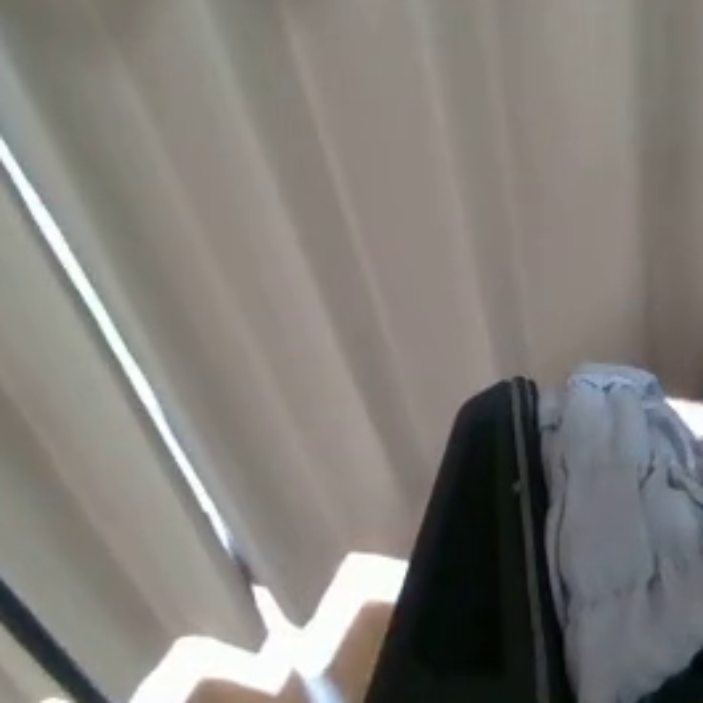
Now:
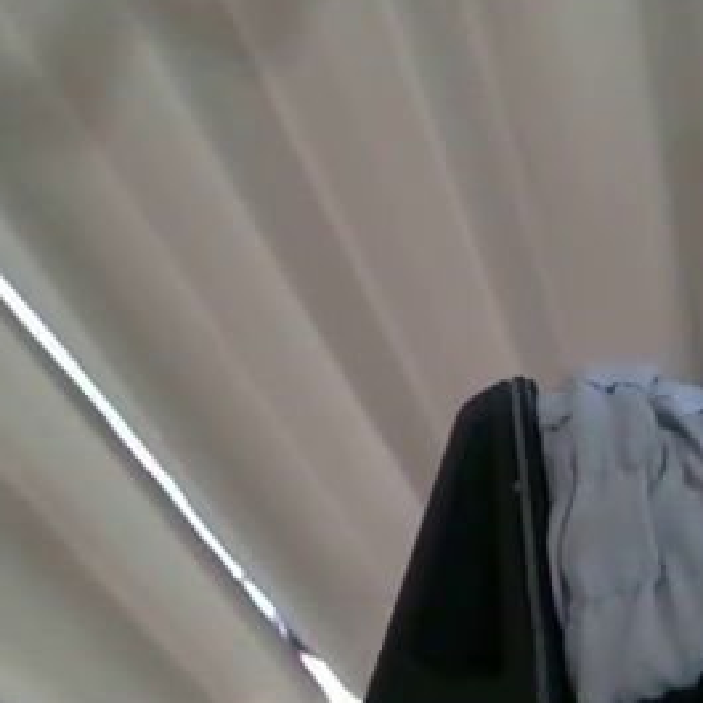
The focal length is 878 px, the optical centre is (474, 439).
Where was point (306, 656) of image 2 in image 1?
[254, 585]
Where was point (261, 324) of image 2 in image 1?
[253, 251]
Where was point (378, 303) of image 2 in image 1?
[364, 247]
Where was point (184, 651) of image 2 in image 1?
[135, 562]
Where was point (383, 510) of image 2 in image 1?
[343, 447]
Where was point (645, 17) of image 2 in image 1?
[640, 14]
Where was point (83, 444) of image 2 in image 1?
[71, 342]
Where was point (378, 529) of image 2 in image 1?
[335, 464]
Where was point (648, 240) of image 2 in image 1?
[618, 223]
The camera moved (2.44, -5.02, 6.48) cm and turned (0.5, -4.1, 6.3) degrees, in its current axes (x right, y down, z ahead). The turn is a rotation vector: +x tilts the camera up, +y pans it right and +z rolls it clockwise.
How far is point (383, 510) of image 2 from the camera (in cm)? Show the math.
Match in image 1: (343, 447)
Lens distortion: small
Corrected for the turn = (343, 447) rotated by (-0.5, 4.1, -6.3) degrees = (409, 465)
Disparity in y = 465 − 510 = -45 px
Pixels from centre = 465 − 439 = 26 px
Depth = (focal length × move down − pixels from centre × move ahead) ÷ disparity = (878 × (-5.02) − 26 × 6.48) ÷ (-45) = (-4407.56 − 168.48) ÷ (-45) = -4576.04 ÷ (-45) = 101.7 cm
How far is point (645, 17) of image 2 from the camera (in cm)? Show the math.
Match in image 1: (640, 14)
Lens distortion: small
Corrected for the turn = (640, 14) rotated by (-0.5, 4.1, -6.3) degrees = (657, -2)
Disparity in y = -2 − 17 = -19 px
Pixels from centre = -2 − 439 = -441 px
Depth = (focal length × move down − pixels from centre × move ahead) ÷ disparity = (878 × (-5.02) − (-441) × 6.48) ÷ (-19) = (-4407.56 − (-2857.68)) ÷ (-19) = -1549.88 ÷ (-19) = 81.6 cm
